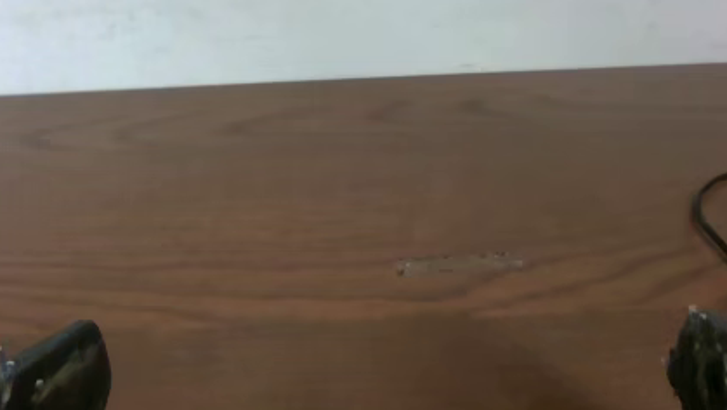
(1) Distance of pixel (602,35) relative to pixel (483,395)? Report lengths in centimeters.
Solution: 44.5 cm.
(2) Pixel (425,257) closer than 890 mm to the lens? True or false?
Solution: True.
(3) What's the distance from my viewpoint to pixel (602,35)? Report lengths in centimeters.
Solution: 57.6 cm.
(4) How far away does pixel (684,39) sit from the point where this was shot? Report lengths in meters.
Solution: 0.578 m.
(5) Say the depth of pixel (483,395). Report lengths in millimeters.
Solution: 283 mm.
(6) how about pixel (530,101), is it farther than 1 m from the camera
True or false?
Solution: False.
